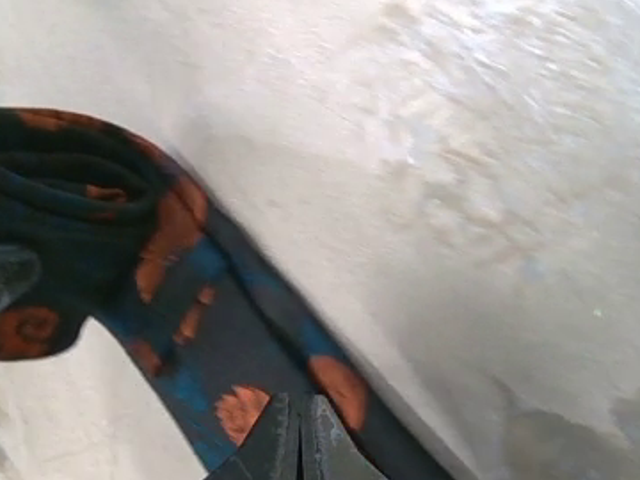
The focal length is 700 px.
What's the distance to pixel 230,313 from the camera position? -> Roughly 7.9 inches
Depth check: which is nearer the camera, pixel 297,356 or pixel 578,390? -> Pixel 578,390
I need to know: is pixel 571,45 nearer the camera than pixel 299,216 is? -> Yes
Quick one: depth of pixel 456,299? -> Roughly 6.6 inches
